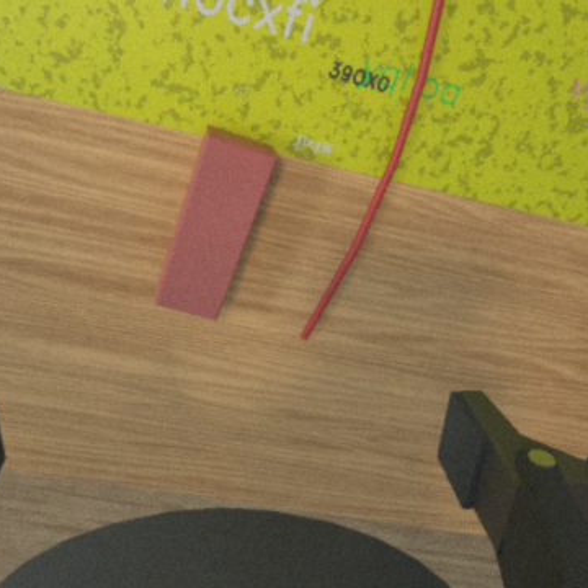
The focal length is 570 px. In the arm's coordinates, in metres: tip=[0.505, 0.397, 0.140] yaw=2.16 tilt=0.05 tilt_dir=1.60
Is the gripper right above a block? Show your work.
Block: pixel (214, 222)
Spot straight below the gripper: (209, 211)
Gap right in the picture ≈ 0.002 m
Gap up in the picture ≈ -0.005 m
Picture right, in the arm's axes = (cos(yaw), sin(yaw)) = (cos(2.16), sin(2.16)) = (-0.556, 0.831)
Picture up, in the arm's axes = (-sin(yaw), cos(yaw)) = (-0.831, -0.556)
Move = gap right * picture right + gap up * picture up = 0.002 * (-0.556, 0.831) + (-0.005) * (-0.831, -0.556) = (0.003, 0.004) m
New position = tip + move = (0.505, 0.397) + (0.003, 0.004) = (0.508, 0.401) m
Distance to move = sqrt(0.003^2 + 0.004^2) = 0.005 m
Lined up (within 0.02 m)? 0.005 < 0.02, so yes
